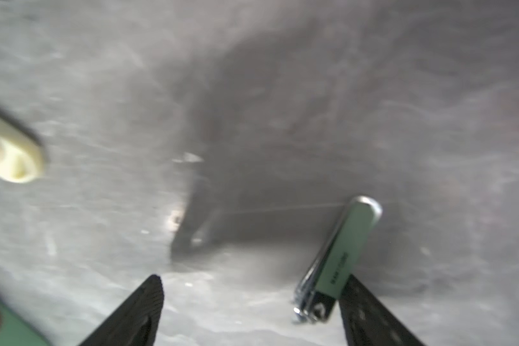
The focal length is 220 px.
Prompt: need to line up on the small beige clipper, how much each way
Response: Move 8.9 cm left and 5.1 cm up to align with the small beige clipper.

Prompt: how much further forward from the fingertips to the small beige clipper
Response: 1.5 cm forward.

